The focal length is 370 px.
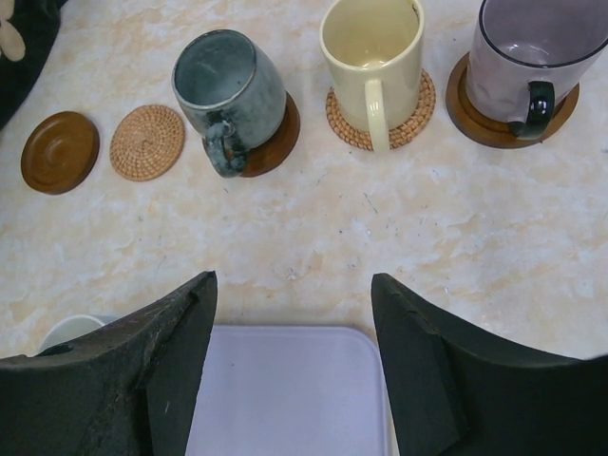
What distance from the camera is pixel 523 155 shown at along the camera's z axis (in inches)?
12.96

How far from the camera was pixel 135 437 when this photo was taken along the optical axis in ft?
0.249

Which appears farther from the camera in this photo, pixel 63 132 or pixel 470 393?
pixel 63 132

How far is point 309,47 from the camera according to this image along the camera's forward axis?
1.362ft

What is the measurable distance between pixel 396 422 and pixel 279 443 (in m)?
0.244

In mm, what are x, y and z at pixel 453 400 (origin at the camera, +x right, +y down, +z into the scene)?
(30, 34, 73)

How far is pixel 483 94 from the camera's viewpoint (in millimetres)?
309

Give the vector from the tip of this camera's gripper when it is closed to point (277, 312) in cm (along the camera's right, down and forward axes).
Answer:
(-2.1, 5.6, 20.0)

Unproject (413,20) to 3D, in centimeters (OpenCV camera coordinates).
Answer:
(8.5, -16.3, 28.5)

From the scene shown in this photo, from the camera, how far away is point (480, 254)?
318 millimetres

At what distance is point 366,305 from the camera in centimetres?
33.1

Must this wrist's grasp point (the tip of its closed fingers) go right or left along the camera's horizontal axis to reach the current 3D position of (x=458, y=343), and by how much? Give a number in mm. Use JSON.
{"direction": "right", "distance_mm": 37}

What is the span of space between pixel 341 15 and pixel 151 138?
0.829 ft

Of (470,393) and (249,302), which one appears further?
(249,302)

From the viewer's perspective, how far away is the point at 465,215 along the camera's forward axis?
0.329m

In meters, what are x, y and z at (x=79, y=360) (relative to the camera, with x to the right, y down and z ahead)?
(-0.039, 0.022, 0.064)

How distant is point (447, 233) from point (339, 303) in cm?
11.5

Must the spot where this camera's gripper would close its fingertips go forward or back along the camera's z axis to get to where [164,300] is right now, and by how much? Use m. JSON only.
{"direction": "back", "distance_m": 0.038}

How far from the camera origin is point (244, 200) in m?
0.387

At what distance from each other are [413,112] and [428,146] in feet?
0.122

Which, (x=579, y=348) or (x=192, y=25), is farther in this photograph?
(x=192, y=25)

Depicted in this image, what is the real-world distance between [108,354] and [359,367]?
27.7 centimetres

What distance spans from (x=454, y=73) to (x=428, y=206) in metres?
0.132

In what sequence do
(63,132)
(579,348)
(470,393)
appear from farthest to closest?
1. (63,132)
2. (579,348)
3. (470,393)

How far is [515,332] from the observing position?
0.297 meters

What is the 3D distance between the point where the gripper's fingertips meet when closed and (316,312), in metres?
0.200

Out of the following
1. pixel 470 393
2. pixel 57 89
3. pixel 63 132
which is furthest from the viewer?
pixel 57 89
